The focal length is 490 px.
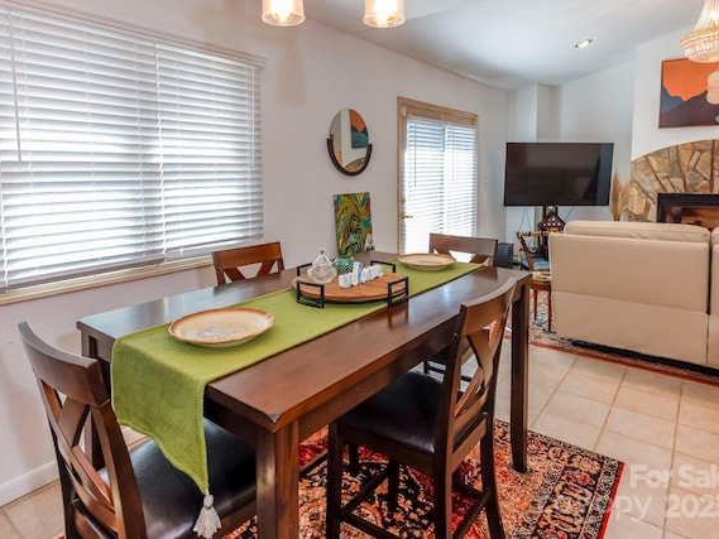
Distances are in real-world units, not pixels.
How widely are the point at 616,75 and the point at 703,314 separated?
4.30 meters

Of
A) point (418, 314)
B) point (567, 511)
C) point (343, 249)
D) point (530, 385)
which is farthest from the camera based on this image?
point (343, 249)

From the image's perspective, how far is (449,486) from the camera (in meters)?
1.44

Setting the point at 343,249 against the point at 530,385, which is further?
the point at 343,249

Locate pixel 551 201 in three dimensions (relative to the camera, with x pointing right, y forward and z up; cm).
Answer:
(229, 581, 81)

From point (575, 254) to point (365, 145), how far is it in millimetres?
1727

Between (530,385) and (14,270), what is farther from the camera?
(530,385)

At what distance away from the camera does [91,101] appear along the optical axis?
213 centimetres

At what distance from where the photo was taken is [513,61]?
494cm

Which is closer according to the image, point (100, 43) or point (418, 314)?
point (418, 314)

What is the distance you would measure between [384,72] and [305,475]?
3139 millimetres

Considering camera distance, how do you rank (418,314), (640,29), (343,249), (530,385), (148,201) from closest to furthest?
(418,314) < (148,201) < (530,385) < (343,249) < (640,29)

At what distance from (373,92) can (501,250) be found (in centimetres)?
267

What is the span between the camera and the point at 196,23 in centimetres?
251

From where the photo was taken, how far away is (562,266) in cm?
335

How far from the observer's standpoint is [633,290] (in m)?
3.11

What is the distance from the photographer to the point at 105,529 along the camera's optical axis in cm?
121

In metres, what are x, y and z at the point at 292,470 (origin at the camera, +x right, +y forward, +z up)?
(-0.15, 1.05, -0.44)

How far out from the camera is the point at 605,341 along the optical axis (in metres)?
3.36

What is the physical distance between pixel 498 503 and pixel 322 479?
2.45ft

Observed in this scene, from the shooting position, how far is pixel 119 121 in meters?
2.25

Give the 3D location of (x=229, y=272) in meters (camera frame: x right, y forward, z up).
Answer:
(-0.61, 2.28, -0.01)

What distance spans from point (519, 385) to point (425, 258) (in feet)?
2.40
